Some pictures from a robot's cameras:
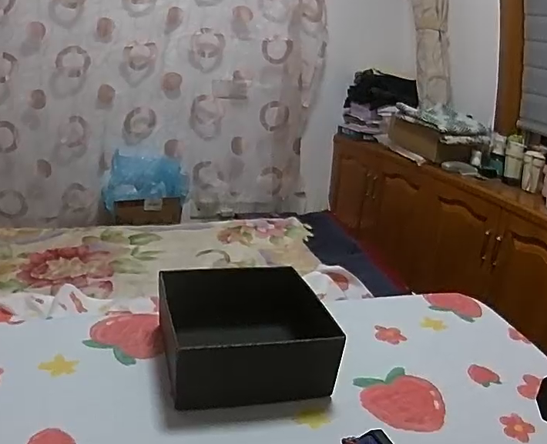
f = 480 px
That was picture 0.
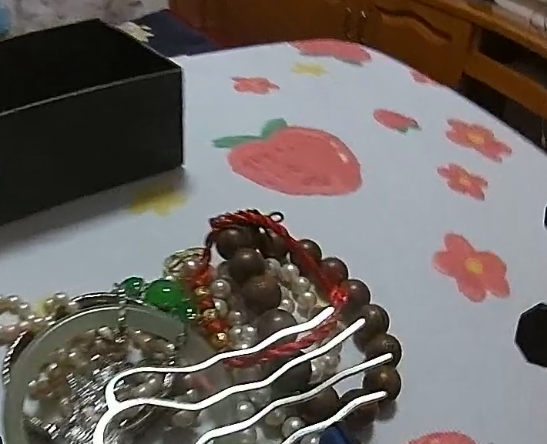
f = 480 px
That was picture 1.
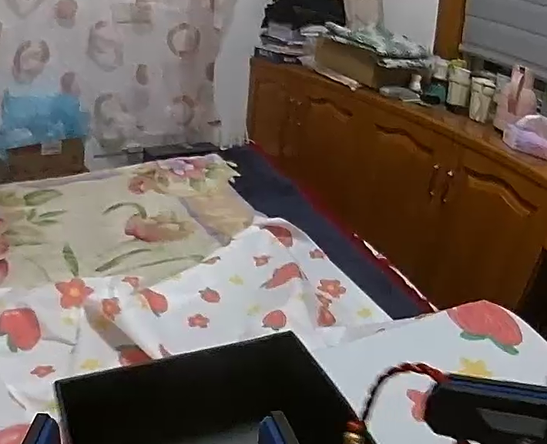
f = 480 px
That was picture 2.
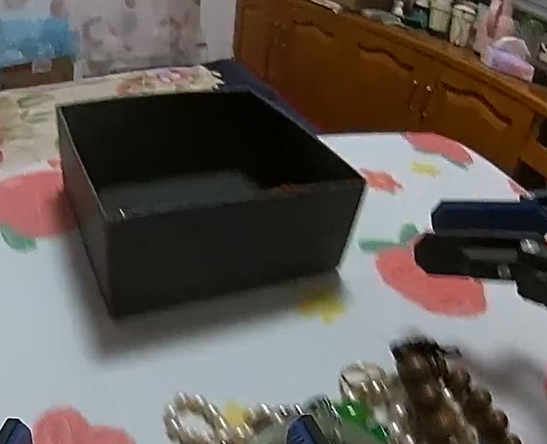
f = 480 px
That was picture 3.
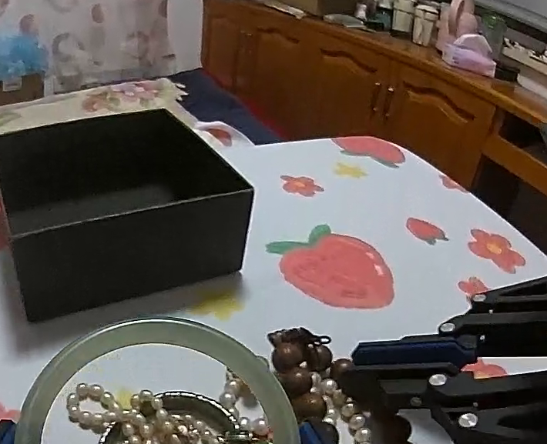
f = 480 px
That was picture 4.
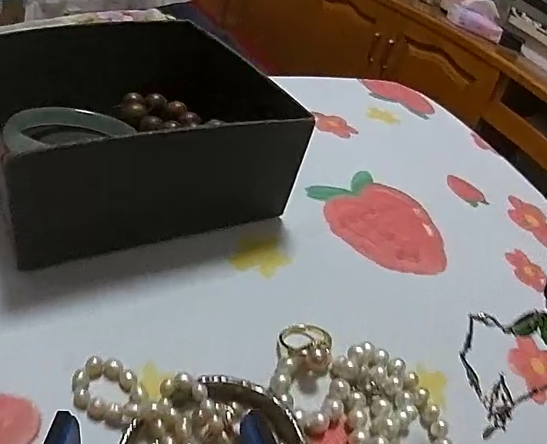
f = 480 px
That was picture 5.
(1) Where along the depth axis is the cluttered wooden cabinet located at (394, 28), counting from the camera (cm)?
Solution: It's 139cm away.
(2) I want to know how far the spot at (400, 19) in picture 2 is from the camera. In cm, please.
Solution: The camera is 194cm from the spot at (400, 19) in picture 2.
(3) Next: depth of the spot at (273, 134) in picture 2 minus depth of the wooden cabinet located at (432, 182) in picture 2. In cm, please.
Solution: Looks like 72cm.
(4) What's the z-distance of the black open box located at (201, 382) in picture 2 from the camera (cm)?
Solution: It's roughly 23cm from the lens.
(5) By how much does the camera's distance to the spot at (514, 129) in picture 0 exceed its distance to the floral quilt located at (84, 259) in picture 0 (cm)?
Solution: 72cm, approximately.
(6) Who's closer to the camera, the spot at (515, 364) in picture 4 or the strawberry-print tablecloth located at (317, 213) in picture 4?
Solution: Closer: the spot at (515, 364) in picture 4
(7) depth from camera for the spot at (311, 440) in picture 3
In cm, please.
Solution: 10cm.
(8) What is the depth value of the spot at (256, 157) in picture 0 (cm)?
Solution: It's about 233cm away.
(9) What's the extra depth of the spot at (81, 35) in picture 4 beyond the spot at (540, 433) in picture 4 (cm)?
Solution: 175cm farther.
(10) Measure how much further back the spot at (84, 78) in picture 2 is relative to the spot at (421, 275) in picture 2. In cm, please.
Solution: About 25cm.
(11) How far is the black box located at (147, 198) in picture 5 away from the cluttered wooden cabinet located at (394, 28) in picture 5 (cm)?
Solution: The distance is about 143cm.
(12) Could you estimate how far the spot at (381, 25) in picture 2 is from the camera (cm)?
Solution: It's 199cm away.
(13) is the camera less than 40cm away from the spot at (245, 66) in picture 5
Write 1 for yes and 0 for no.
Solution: 1
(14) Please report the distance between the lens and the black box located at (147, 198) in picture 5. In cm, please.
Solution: Somewhere near 18cm.
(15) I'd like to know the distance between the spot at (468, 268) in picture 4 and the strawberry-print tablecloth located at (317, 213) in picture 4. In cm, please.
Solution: Around 12cm.
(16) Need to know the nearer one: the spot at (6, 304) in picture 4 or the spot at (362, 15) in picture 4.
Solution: Pretty sure it's the spot at (6, 304) in picture 4.
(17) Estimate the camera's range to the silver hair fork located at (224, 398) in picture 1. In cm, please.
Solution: Estimated at 14cm.
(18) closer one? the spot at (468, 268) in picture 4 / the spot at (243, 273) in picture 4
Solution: That's the spot at (243, 273) in picture 4.
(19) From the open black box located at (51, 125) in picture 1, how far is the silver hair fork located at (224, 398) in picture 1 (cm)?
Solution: Roughly 14cm in a straight line.
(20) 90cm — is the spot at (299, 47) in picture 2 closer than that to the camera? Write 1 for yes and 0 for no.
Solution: 0
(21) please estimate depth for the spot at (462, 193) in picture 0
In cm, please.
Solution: Maybe 168cm.
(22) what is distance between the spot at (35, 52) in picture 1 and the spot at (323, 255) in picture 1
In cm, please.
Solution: About 22cm apart.
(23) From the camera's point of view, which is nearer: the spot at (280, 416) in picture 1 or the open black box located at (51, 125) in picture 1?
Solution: Going with the spot at (280, 416) in picture 1.
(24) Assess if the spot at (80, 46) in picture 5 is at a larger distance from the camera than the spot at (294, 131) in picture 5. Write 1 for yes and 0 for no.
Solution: 1
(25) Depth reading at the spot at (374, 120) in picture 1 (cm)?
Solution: Maybe 33cm.
